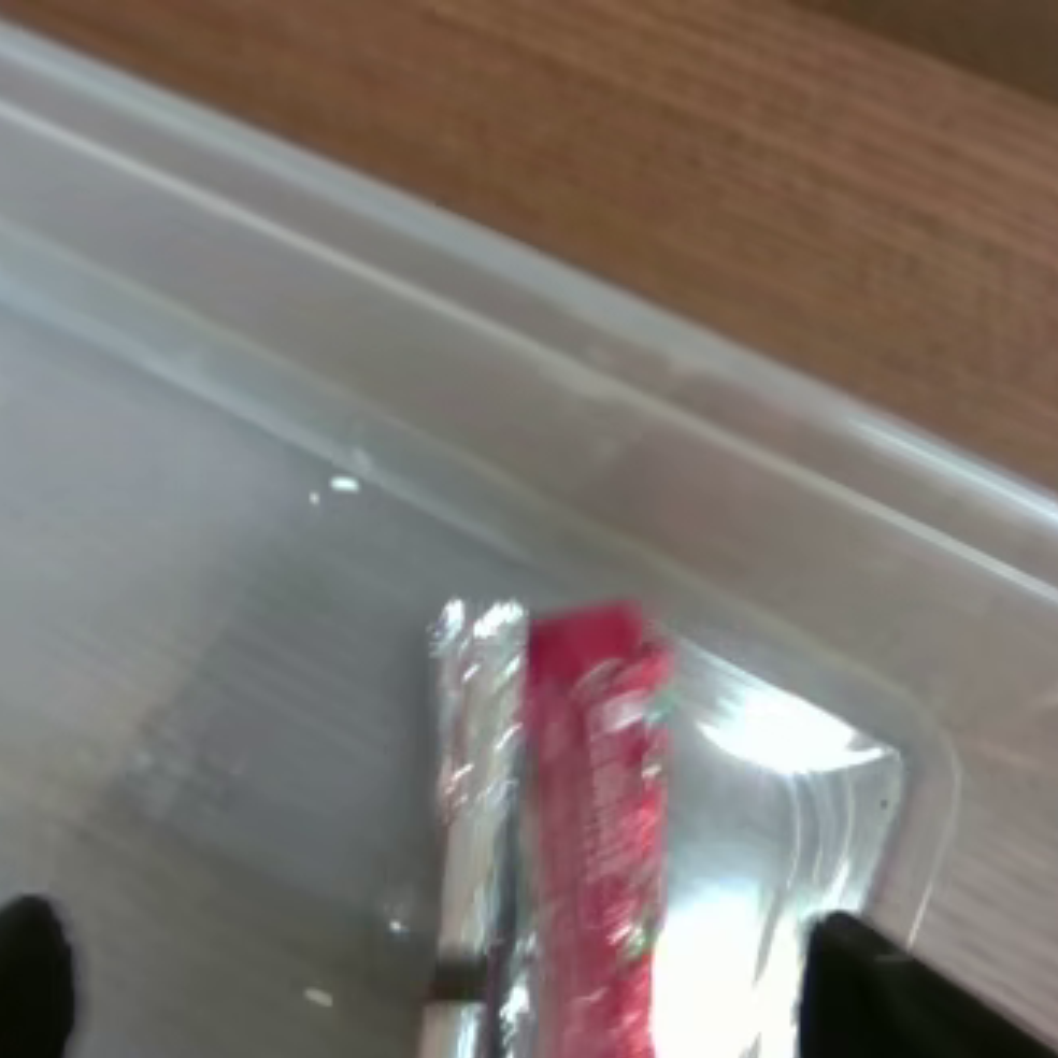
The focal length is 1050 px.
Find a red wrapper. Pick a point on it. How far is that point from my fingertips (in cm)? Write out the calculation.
Where the fingertips would meet: at (428, 954), depth: about 9.5 cm
Red wrapper: at (598, 649), depth: about 19.7 cm
Forward = object depth - fingertip depth = 19.7 - 9.5 = 10.2 cm
Right of the fingertips: about 3.1 cm
Down from the fingertips: about -2.1 cm
Straight-line distance = sqrt(forward^2 + right^2 + down^2) = sqrt(10.2^2 + 3.1^2 + (-2.1)^2) = 10.9 cm
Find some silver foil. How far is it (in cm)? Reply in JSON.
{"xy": [482, 630], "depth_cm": 20.8}
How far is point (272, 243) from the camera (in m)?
0.177
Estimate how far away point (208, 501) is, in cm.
25.3
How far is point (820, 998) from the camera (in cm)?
9.2
